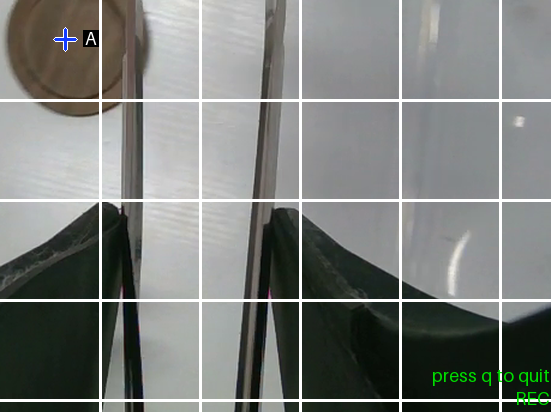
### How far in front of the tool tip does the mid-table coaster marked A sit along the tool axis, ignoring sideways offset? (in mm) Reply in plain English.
It's 170 mm.

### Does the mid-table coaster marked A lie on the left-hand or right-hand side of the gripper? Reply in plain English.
The answer is left.

